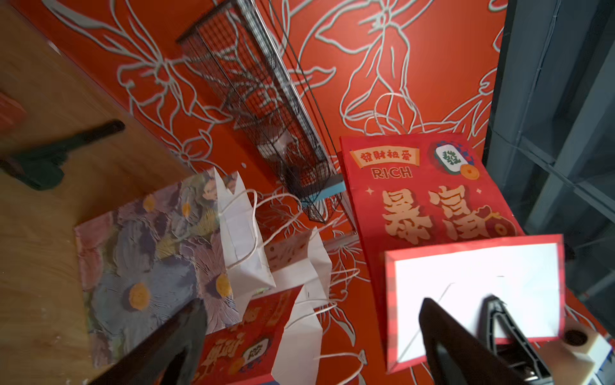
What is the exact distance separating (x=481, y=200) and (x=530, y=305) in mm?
114

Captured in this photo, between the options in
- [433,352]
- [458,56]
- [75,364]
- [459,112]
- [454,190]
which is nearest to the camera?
[433,352]

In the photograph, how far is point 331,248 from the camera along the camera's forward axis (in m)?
1.08

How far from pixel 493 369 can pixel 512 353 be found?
0.782ft

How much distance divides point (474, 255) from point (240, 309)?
27.7 cm

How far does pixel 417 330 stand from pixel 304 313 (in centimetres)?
32.6

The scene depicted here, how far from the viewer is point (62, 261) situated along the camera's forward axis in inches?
13.07

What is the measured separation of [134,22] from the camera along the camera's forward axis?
440 millimetres

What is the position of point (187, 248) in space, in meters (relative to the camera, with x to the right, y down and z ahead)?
(-0.177, 0.083, 0.306)

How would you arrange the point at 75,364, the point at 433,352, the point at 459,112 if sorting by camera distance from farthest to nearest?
the point at 459,112 → the point at 75,364 → the point at 433,352

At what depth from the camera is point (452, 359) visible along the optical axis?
73 millimetres

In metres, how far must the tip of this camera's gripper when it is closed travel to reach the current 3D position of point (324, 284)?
0.62

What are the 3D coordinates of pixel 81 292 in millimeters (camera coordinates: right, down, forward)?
(-363, 157, 339)

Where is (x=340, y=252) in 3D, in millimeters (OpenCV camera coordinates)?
(143, 305, 1069)

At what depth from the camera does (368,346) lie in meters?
0.79

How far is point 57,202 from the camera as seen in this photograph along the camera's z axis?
0.35m

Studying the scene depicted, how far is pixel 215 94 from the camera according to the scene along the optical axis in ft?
1.83

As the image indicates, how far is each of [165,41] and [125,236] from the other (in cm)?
39.3

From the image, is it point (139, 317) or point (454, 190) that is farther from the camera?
point (139, 317)

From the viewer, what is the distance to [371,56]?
54.9 cm

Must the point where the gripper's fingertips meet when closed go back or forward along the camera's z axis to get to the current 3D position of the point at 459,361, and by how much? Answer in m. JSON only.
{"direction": "back", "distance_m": 0.026}

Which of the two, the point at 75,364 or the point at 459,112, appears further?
the point at 459,112

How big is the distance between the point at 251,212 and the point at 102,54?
0.47m

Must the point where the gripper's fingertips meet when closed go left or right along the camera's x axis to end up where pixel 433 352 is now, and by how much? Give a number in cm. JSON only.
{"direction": "right", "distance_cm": 4.8}

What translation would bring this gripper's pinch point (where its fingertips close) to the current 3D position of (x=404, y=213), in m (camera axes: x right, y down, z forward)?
(0.115, -0.019, 0.171)

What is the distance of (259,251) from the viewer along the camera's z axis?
1.234 ft

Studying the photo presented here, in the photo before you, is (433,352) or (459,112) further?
(459,112)
